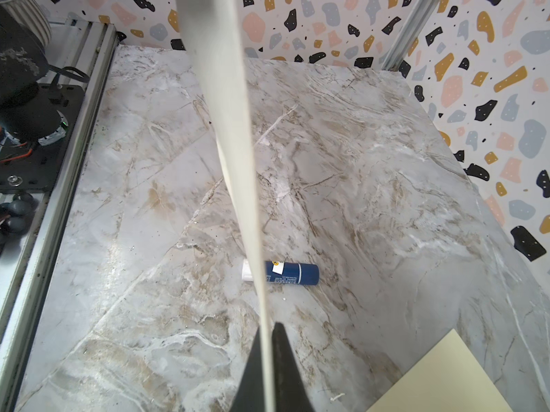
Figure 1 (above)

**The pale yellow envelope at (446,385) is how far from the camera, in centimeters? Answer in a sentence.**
The depth of the pale yellow envelope at (446,385) is 28.9cm.

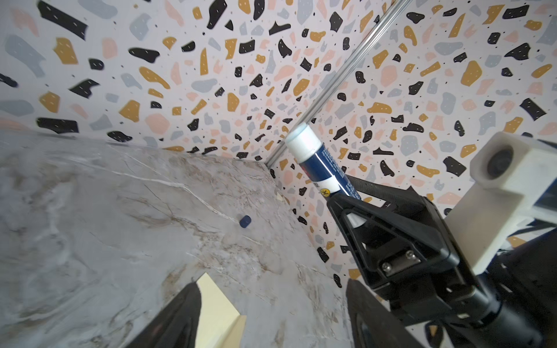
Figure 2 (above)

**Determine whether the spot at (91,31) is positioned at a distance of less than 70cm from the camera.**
yes

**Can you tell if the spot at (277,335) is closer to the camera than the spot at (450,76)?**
yes

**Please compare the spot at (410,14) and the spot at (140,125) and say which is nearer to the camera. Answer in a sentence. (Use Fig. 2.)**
For the spot at (410,14) versus the spot at (140,125), closer to the camera is the spot at (140,125).

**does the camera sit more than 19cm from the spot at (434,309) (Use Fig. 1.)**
yes

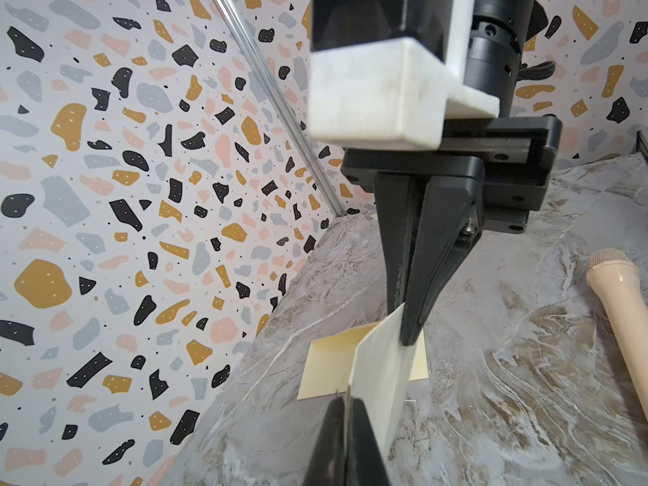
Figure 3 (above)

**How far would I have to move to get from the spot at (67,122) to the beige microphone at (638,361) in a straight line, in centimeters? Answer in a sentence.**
A string stretched from the spot at (67,122) to the beige microphone at (638,361) would measure 80.5cm.

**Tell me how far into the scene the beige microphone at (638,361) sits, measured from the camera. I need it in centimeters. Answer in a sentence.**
The camera sees the beige microphone at (638,361) at a depth of 24.7cm.

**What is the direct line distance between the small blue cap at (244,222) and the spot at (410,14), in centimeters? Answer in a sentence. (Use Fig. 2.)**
The small blue cap at (244,222) and the spot at (410,14) are 78.0cm apart.

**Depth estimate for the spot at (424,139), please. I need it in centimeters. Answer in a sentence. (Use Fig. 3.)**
Along the camera's viewing axis, the spot at (424,139) is 7.6cm out.

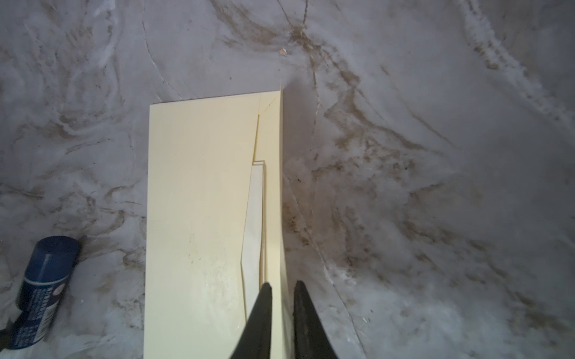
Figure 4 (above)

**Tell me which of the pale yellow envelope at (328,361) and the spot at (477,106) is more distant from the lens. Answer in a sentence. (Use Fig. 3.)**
Ranking the pale yellow envelope at (328,361) and the spot at (477,106) by depth, the farther comes out as the pale yellow envelope at (328,361).

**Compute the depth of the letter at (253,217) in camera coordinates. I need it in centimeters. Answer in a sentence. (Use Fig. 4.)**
The distance between the lens and the letter at (253,217) is 14.0cm.

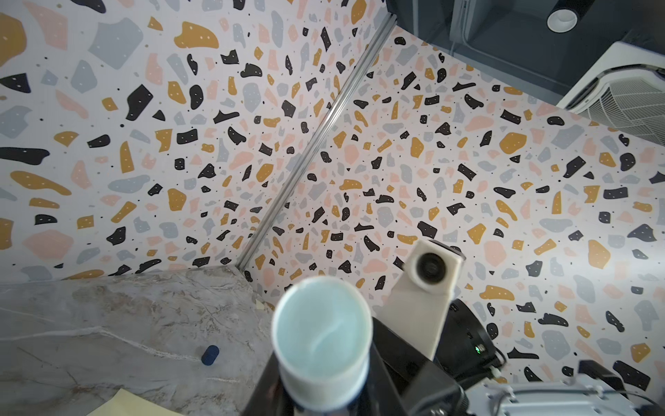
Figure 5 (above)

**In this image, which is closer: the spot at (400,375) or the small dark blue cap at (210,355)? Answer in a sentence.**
Between the spot at (400,375) and the small dark blue cap at (210,355), the lens is nearest to the spot at (400,375).

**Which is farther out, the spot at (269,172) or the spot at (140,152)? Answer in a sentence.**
From the camera's viewpoint, the farther of the spot at (269,172) and the spot at (140,152) is the spot at (269,172).

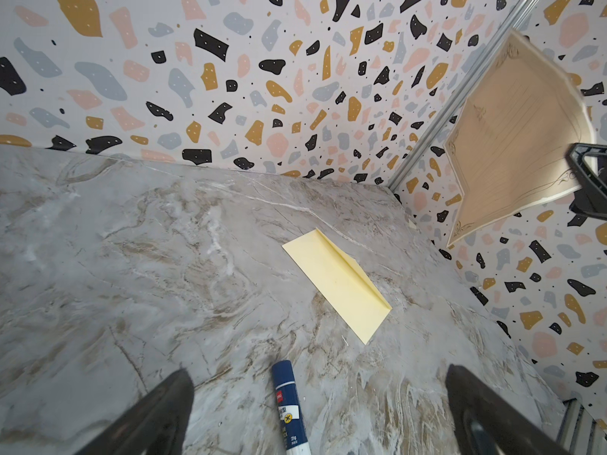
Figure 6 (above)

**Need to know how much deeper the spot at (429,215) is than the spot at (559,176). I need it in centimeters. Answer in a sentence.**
The spot at (429,215) sits deeper in the scene than the spot at (559,176), by 58.0cm.

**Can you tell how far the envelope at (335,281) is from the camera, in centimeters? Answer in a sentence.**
From the lens, the envelope at (335,281) is about 47.7cm away.

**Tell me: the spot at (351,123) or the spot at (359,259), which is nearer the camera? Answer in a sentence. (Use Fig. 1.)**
Between the spot at (351,123) and the spot at (359,259), the one that comes first in depth is the spot at (359,259).

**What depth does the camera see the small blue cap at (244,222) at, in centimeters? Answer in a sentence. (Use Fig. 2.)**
From where the picture was taken, the small blue cap at (244,222) is about 54.7cm away.

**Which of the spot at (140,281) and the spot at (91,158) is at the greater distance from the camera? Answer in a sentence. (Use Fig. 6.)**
Of the spot at (140,281) and the spot at (91,158), the camera is farther from the spot at (91,158).

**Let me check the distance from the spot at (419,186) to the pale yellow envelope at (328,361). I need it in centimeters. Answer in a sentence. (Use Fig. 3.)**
The spot at (419,186) and the pale yellow envelope at (328,361) are 42.0cm apart.

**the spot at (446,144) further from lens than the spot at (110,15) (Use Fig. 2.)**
yes

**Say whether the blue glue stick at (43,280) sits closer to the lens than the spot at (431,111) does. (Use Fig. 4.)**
no

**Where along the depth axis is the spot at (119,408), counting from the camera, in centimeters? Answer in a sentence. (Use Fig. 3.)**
The spot at (119,408) has a depth from the camera of 50.0cm.

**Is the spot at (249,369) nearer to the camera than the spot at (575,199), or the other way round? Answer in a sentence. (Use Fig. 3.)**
Comparing how far the spot at (575,199) and the spot at (249,369) are from the camera, the nearer is the spot at (575,199).

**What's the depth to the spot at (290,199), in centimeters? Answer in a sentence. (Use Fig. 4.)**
The distance from the camera to the spot at (290,199) is 13.5cm.

